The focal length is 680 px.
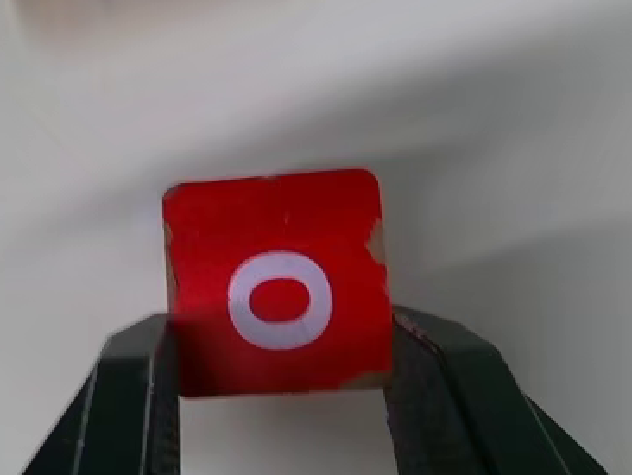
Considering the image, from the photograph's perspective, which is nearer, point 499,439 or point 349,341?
point 499,439

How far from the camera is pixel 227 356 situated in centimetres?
9.2

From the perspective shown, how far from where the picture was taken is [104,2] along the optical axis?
14.9 centimetres

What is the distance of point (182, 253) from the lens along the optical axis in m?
0.096

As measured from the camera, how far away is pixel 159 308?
0.118 metres

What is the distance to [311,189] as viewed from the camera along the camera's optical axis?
0.100 m

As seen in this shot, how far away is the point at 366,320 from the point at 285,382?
0.014 metres

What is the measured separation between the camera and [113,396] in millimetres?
68

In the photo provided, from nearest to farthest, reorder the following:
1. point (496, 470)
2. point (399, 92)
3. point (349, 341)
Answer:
point (496, 470) → point (349, 341) → point (399, 92)

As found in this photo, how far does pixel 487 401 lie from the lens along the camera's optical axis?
71 millimetres

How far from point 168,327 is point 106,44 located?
8.2cm

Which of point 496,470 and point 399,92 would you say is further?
point 399,92

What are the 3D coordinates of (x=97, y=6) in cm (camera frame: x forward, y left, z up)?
(14.9, 4.8, 5.1)

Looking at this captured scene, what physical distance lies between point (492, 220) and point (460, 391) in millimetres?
67

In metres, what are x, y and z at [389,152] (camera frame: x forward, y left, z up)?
(0.139, -0.014, 0.016)

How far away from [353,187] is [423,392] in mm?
33

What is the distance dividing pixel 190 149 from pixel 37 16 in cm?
4.9

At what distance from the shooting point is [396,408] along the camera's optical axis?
0.093 metres

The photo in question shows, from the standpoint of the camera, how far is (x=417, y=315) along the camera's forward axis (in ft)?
0.321

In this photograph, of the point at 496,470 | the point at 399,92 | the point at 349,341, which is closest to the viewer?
the point at 496,470

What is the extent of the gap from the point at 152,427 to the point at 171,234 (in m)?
0.038

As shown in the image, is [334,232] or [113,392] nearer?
[113,392]

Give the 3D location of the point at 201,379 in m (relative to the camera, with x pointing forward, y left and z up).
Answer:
(0.091, 0.016, -0.019)
